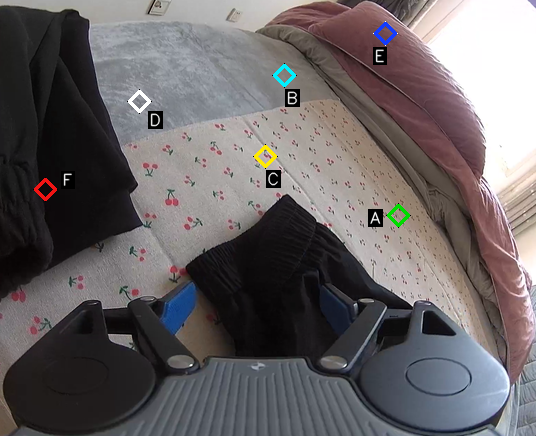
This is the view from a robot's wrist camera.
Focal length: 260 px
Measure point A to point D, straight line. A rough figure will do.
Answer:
Approximately 460 millimetres.
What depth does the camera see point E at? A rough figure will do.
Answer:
The depth is 538 millimetres.
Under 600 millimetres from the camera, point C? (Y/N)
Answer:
Y
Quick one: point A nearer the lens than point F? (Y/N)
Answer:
N
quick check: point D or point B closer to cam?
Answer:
Point D, I think.
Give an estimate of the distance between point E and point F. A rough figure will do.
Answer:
Roughly 806 millimetres.
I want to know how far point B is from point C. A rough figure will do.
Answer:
Best guess: 265 millimetres.
